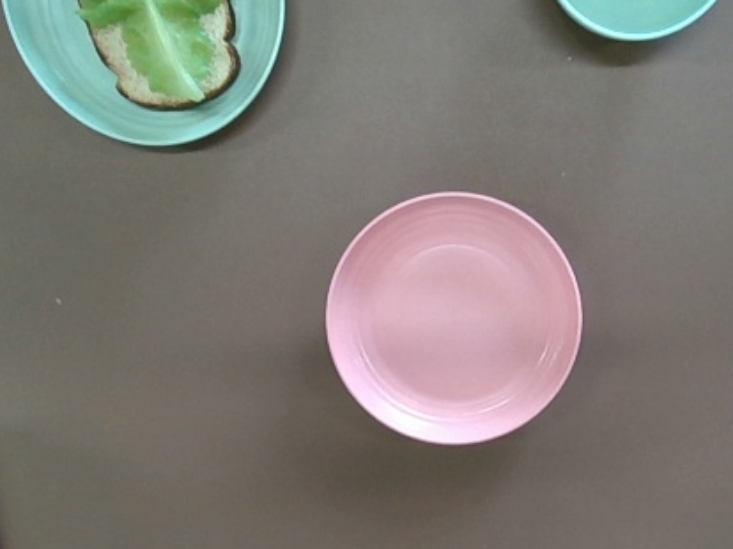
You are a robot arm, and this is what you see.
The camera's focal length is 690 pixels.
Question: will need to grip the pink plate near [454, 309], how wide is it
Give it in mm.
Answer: Best guess: 195 mm.

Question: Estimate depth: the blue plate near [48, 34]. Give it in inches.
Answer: Looks like 19.5 in.

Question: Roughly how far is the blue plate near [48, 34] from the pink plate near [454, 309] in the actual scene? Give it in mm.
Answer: Close to 359 mm.

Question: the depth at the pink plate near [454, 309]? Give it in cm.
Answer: 55.4 cm.

